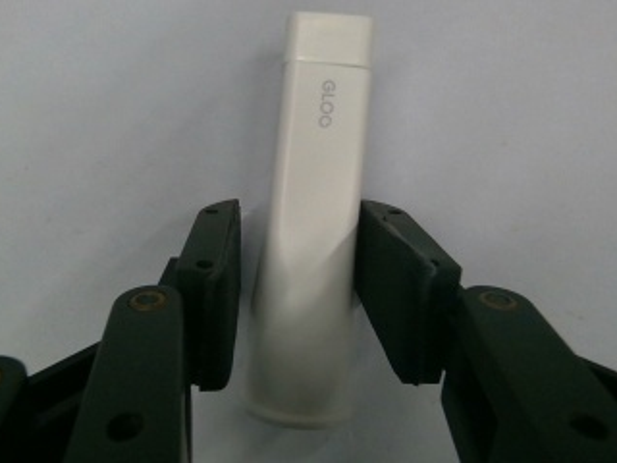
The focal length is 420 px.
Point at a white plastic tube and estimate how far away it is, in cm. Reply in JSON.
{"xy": [297, 398], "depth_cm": 8.3}
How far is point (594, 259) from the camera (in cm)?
10.6
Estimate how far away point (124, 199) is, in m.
0.111
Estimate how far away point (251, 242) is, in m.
0.110
